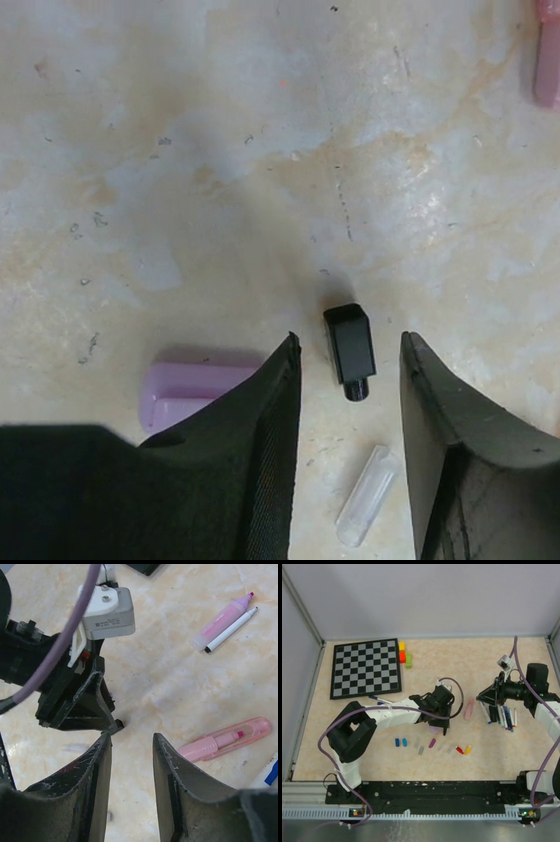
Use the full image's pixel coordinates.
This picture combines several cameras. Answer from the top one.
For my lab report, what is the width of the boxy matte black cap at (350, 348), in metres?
Approximately 0.013 metres.
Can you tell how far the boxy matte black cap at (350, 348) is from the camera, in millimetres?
Approximately 163 millimetres.
